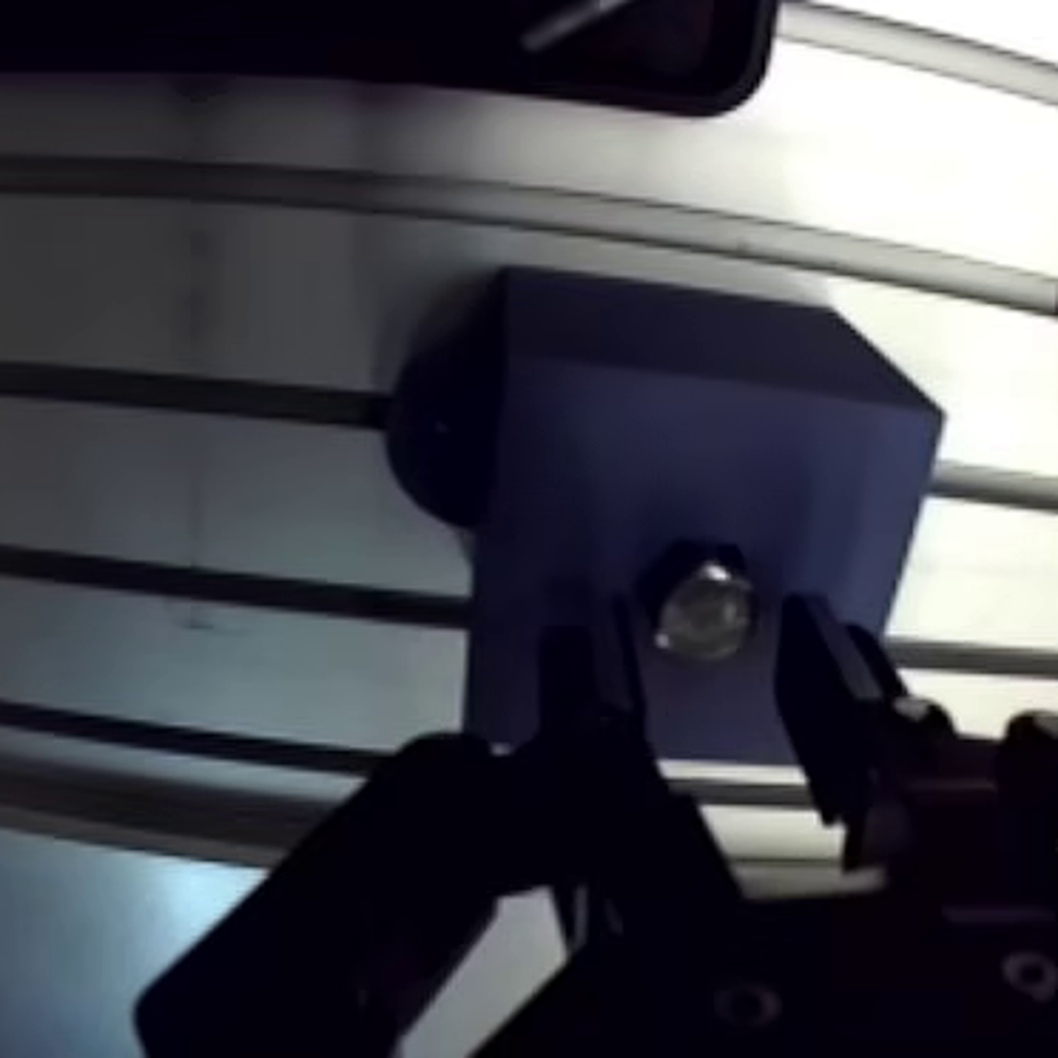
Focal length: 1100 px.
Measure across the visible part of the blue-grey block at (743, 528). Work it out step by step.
Real size ≈ 7.2 cm
Opposite edges: (491, 503), (909, 545)
Size in the image = √((909 - 491)² + (545 - 503)²) = 420 px
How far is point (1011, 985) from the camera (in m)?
0.079
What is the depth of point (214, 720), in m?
0.284
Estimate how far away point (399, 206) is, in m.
0.232
